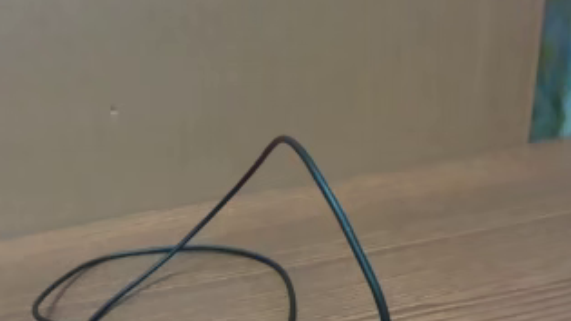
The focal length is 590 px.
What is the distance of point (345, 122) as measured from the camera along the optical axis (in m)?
0.649

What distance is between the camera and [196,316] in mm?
430

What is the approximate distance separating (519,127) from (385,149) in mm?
163

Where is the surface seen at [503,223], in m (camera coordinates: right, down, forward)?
(0.188, 0.056, 0.533)

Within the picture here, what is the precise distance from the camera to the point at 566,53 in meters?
0.697

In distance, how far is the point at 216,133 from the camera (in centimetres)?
61.3

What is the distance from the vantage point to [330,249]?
1.674 ft

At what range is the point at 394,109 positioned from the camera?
659 mm

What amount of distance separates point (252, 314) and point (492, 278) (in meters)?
0.182

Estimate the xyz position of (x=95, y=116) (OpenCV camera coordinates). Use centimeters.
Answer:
(-19.1, -4.3, 57.6)

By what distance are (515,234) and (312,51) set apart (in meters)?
0.260

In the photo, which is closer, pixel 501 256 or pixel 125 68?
pixel 501 256

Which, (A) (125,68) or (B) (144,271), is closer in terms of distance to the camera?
(B) (144,271)

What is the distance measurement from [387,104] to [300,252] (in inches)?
8.82

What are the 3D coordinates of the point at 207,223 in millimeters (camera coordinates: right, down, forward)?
(-78, 63, 575)

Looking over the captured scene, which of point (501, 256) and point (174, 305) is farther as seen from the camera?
point (501, 256)

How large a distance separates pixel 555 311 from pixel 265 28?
1.178 feet

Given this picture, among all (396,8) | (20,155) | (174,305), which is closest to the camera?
(174,305)

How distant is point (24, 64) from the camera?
0.544 metres

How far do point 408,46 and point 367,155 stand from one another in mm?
122

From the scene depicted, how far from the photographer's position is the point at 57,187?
0.586 m

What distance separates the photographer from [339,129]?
649mm

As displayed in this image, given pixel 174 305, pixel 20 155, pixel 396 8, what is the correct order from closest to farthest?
1. pixel 174 305
2. pixel 20 155
3. pixel 396 8
